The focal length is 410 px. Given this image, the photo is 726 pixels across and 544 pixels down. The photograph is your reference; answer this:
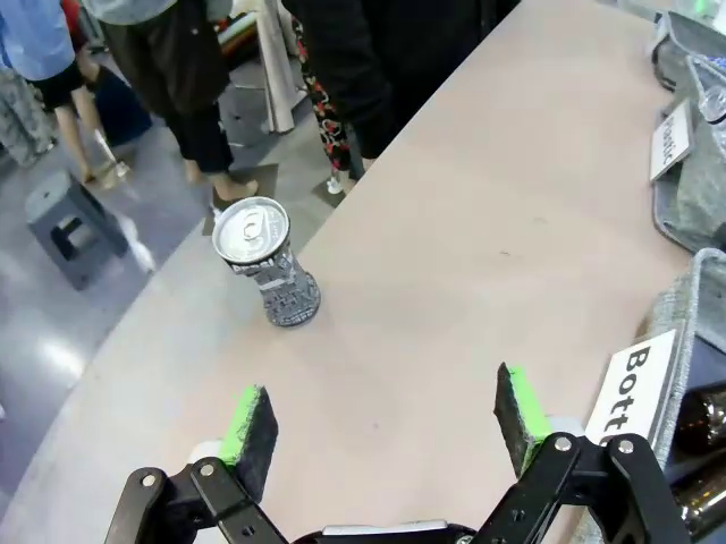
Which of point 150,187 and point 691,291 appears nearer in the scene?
point 691,291

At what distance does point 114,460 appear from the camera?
1113mm

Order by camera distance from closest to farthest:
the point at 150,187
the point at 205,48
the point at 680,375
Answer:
the point at 680,375 → the point at 205,48 → the point at 150,187

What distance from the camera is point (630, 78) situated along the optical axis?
0.519 meters

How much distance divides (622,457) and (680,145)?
429 mm

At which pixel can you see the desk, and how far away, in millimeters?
(477, 227), 380 millimeters

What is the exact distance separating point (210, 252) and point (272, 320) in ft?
4.418

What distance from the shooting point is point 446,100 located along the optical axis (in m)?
0.500

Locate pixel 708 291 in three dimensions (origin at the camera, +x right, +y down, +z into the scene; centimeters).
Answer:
(30.8, 1.2, 27.6)

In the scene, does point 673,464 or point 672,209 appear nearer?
point 673,464

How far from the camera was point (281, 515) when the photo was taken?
258mm

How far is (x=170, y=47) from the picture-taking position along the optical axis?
95.2 cm

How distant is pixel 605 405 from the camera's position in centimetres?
26.3

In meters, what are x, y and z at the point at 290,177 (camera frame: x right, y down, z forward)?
(-0.323, -0.443, 1.747)

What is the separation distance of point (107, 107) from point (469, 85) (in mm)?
2263

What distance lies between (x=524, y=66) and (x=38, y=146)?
10.839 ft

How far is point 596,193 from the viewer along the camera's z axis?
391mm

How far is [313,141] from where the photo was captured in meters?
1.867
